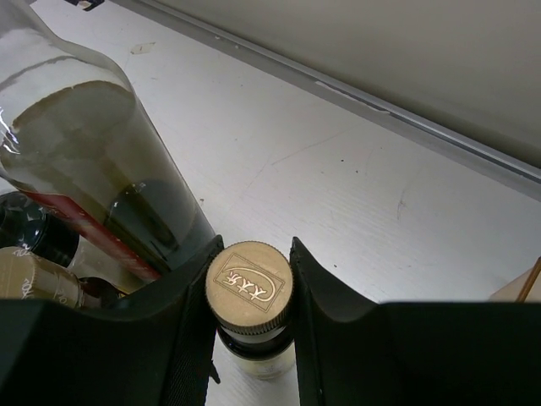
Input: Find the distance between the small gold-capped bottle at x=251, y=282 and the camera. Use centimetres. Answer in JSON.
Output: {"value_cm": 10.1}
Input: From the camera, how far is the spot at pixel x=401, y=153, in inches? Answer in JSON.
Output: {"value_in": 12.0}
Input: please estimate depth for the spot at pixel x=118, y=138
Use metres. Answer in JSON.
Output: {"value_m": 0.133}
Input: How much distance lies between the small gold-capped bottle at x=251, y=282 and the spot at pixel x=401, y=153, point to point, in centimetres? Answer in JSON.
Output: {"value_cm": 24.9}
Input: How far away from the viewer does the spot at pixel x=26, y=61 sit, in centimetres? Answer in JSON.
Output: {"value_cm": 11.3}
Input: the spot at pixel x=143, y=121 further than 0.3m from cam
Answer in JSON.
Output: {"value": false}
